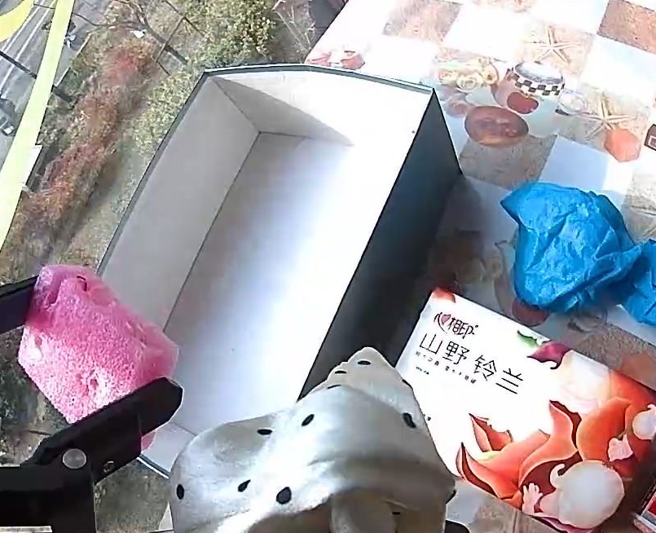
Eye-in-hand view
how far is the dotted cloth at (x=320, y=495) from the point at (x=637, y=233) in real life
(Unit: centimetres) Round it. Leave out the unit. 32
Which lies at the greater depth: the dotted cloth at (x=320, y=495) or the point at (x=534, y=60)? point at (x=534, y=60)
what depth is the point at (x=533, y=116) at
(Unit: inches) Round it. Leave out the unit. 14
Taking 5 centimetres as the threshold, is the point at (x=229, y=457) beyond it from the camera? Yes
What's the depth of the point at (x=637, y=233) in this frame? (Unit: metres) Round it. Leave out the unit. 0.30
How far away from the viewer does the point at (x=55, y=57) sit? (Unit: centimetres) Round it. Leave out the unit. 38
